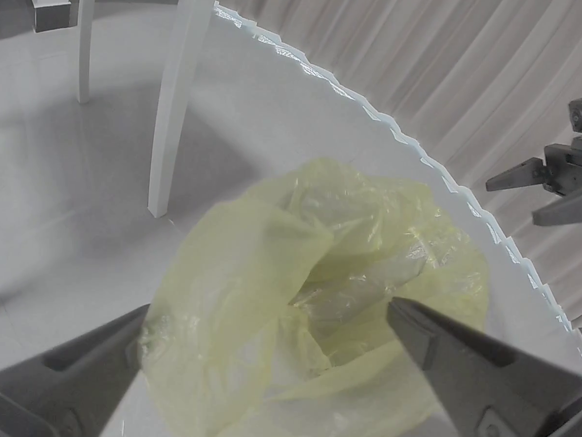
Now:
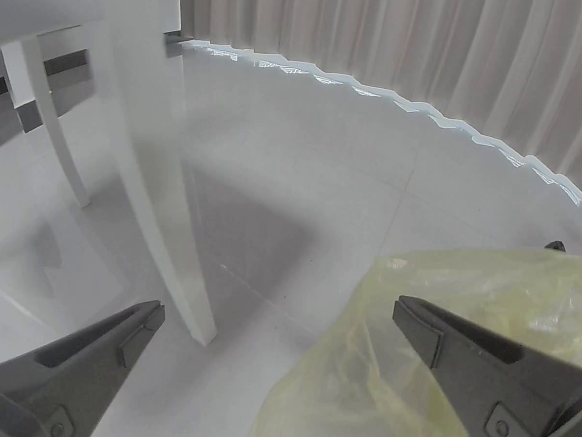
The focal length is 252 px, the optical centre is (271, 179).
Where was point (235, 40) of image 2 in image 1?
[244, 9]
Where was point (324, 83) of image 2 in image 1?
[307, 73]
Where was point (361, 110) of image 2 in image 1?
[331, 103]
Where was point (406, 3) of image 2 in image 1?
[400, 27]
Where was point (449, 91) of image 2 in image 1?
[412, 112]
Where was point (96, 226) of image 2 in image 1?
[91, 120]
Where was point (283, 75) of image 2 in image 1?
[275, 54]
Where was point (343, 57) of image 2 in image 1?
[330, 55]
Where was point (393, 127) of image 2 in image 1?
[352, 124]
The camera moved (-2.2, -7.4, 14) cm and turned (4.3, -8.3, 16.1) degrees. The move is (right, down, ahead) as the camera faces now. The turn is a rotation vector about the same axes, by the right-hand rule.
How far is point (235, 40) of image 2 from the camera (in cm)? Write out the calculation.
Match in image 1: (244, 9)
Lens distortion: too large to triangulate
Depth by eye ≈ 143.8 cm
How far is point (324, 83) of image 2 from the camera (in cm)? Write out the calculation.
Match in image 1: (307, 73)
Lens distortion: small
Without the rotation = (307, 73) rotated by (-4.3, 8.3, -16.1) degrees = (315, 82)
Disparity in x = 315 − 324 = -9 px, too small to triangulate
Depth by eye ≈ 118.6 cm
